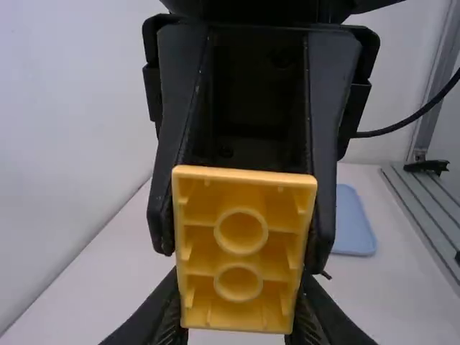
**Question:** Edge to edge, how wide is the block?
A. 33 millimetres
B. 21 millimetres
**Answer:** A.

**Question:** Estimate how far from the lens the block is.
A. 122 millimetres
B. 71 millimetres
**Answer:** B.

